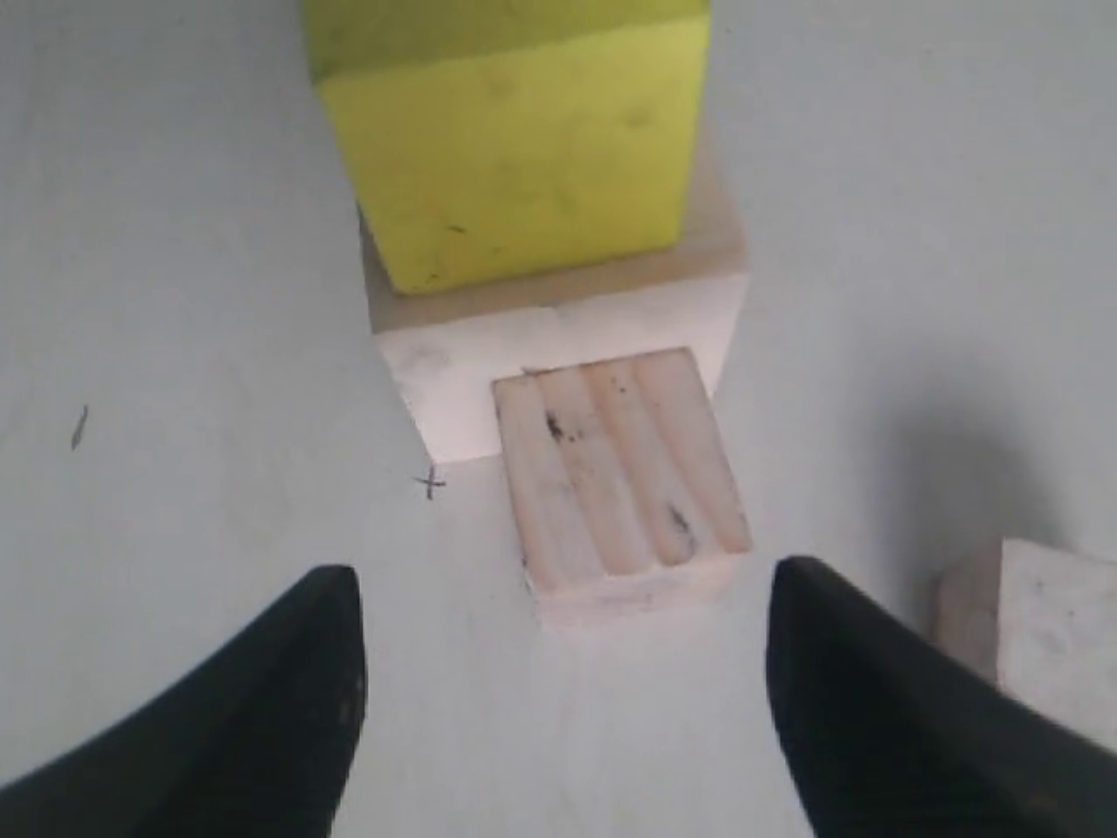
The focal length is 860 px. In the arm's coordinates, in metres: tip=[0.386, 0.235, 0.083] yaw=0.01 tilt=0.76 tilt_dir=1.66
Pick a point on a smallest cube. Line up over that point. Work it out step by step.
Smallest cube: pixel (622, 468)
Where the gripper would land: (584, 682)
Gap right in the picture ≈ 0.009 m
Gap up in the picture ≈ 0.042 m
Picture right, in the arm's axes = (cos(yaw), sin(yaw)) = (cos(0.01), sin(0.01)) = (1.000, 0.010)
Picture up, in the arm's axes = (-sin(yaw), cos(yaw)) = (-0.010, 1.000)
Move = gap right × picture right + gap up × picture up = 0.009 × (1.000, 0.010) + 0.042 × (-0.010, 1.000) = (0.009, 0.042) m
Target = tip + move = (0.386, 0.235) + (0.009, 0.042) = (0.395, 0.277) m
Length of the move = √(0.009² + 0.042²) = 0.043 m
Lined up already (within 0.02 m)? 0.043 ≥ 0.02, so no
